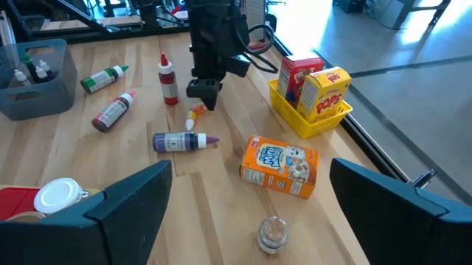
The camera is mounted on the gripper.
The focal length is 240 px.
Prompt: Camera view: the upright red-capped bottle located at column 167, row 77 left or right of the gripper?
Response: For the upright red-capped bottle located at column 167, row 77, it's left.

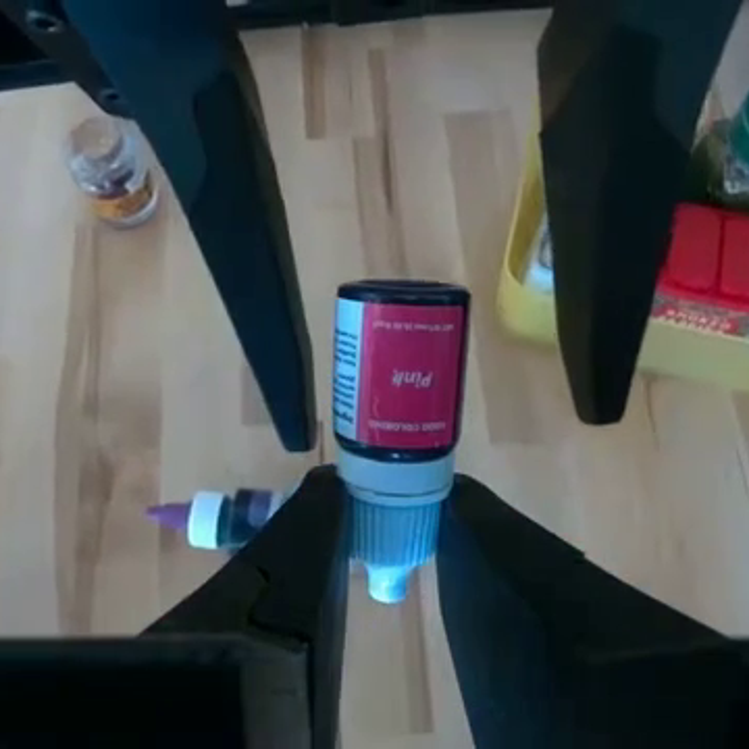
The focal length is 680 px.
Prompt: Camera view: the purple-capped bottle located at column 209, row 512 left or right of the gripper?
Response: For the purple-capped bottle located at column 209, row 512, it's left.

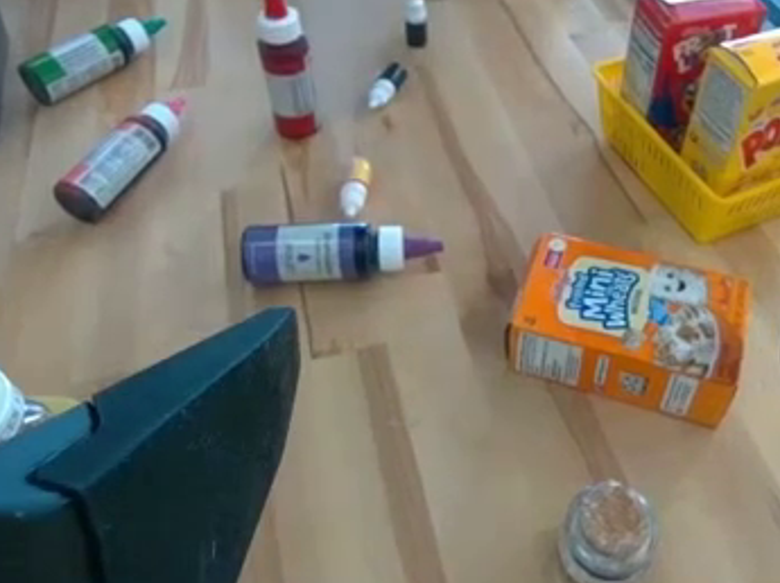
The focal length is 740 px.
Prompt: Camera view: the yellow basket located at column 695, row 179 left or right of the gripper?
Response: For the yellow basket located at column 695, row 179, it's right.

